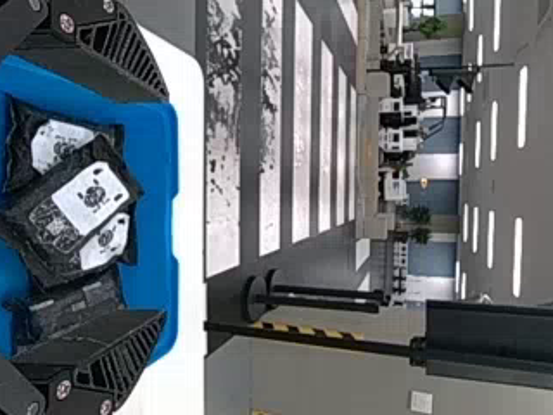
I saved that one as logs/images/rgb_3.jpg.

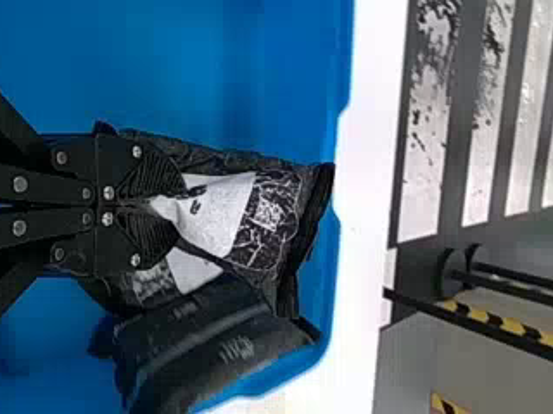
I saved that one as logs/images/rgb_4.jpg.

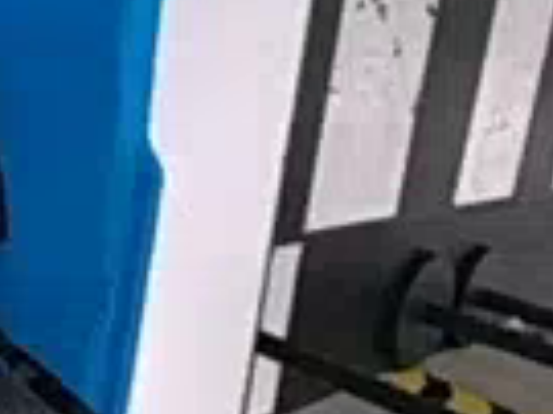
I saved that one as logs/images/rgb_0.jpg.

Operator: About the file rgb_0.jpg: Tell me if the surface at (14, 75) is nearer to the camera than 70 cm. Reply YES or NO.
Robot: YES
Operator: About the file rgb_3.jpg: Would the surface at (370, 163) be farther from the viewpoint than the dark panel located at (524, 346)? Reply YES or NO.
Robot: YES
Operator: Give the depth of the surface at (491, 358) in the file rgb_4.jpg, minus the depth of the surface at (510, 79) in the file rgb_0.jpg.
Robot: -58 cm
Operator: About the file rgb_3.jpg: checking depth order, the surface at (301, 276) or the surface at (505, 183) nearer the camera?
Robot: the surface at (301, 276)
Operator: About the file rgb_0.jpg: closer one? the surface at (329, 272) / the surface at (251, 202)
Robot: the surface at (251, 202)
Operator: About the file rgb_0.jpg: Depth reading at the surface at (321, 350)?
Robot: 218 cm
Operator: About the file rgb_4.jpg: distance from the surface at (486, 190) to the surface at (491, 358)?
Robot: 109 cm
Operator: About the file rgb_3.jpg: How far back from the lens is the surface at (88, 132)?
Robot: 42 cm
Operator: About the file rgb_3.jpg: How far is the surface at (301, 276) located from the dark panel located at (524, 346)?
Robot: 248 cm
